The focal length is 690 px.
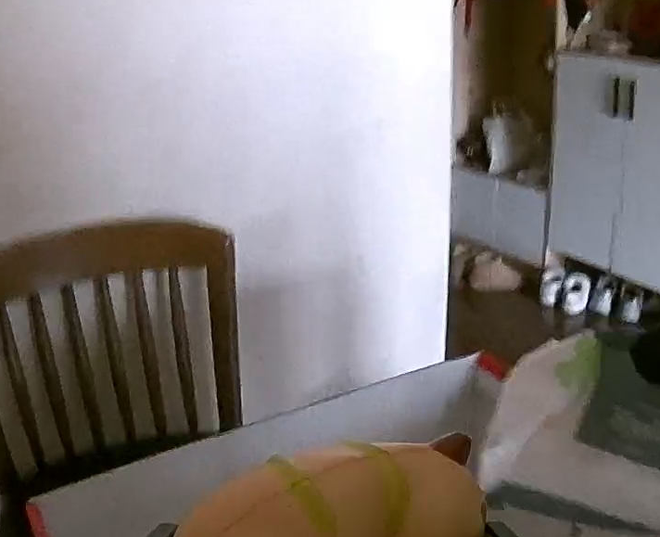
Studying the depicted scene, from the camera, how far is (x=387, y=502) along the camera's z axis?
13.1 cm

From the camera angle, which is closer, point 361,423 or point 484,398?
point 361,423

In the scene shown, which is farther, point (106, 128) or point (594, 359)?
point (106, 128)

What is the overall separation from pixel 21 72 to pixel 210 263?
402 millimetres

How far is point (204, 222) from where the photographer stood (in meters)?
1.108

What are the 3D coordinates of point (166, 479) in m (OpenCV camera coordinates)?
(-0.081, 0.103, 0.324)

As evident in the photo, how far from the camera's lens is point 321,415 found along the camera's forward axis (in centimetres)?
36.7

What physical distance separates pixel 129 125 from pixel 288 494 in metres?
0.958

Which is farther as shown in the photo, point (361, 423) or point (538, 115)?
point (538, 115)

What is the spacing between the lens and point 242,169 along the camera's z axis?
111.7 cm

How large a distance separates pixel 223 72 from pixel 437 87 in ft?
1.389

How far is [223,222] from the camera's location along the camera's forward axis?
1.126 metres

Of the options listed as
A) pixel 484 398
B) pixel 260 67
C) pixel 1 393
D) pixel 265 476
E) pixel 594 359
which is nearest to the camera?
pixel 265 476

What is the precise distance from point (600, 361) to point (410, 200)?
1116 millimetres

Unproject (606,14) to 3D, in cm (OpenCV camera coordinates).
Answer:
(108.2, -104.0, 248.0)

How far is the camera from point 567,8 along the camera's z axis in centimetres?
240.1

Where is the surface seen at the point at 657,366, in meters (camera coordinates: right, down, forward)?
(0.099, 0.027, 0.192)

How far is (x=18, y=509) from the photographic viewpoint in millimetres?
917

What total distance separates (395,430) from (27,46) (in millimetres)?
793

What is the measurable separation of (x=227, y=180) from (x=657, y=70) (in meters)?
1.685

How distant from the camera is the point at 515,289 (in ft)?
9.080

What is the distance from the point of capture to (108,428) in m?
1.074

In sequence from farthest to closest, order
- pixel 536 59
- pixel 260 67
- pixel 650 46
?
pixel 536 59 → pixel 650 46 → pixel 260 67
